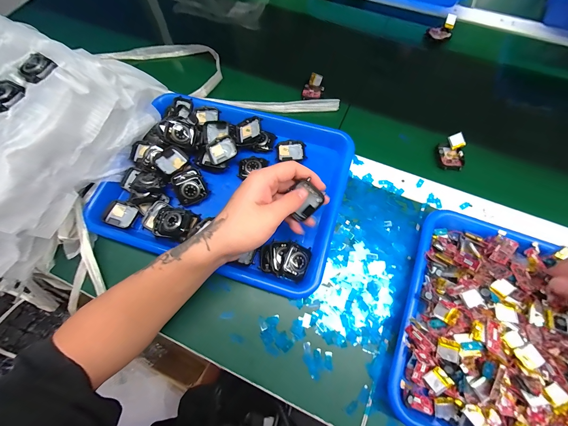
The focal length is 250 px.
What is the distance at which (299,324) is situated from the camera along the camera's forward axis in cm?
31.1

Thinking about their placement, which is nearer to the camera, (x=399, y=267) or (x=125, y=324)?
(x=125, y=324)

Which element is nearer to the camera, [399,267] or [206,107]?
[399,267]

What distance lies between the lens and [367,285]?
325mm

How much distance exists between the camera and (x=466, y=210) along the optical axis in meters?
0.36

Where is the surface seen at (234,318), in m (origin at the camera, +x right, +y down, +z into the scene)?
(-0.064, 0.136, 0.322)

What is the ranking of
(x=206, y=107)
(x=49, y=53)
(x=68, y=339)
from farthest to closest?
(x=206, y=107) > (x=49, y=53) > (x=68, y=339)

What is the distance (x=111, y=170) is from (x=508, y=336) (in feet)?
1.74

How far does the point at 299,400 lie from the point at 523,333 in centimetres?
25.3

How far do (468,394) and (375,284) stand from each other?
5.22 inches

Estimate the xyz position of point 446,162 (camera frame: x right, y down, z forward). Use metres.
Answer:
(0.247, -0.077, 0.380)

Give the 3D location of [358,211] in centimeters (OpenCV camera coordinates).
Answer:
(10.8, -0.2, 36.1)

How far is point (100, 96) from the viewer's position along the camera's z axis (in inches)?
12.70

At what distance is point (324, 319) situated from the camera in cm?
31.4

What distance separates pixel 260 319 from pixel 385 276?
0.559 ft

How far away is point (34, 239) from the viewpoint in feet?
1.04

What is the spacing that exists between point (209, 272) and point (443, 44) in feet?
1.91

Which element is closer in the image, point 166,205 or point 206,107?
point 166,205

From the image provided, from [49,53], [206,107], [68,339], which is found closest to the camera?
[68,339]

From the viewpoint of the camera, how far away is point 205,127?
0.39 m

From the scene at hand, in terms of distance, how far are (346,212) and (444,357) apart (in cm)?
19.5

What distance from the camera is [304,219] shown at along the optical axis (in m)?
0.29

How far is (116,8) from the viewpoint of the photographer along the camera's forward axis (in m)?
0.86
